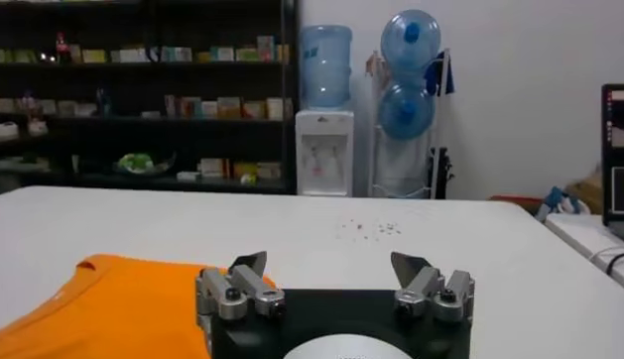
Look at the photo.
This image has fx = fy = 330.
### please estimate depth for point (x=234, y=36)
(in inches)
76.2 inches

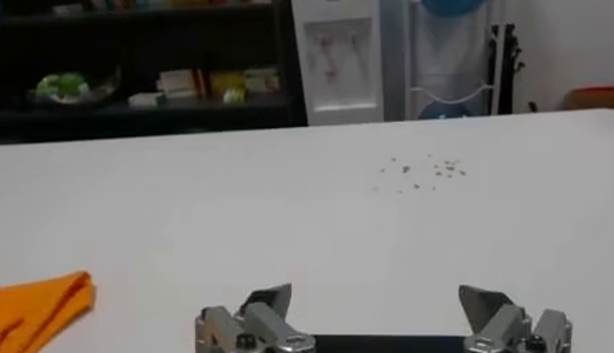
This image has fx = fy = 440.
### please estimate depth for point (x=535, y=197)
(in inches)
17.8 inches

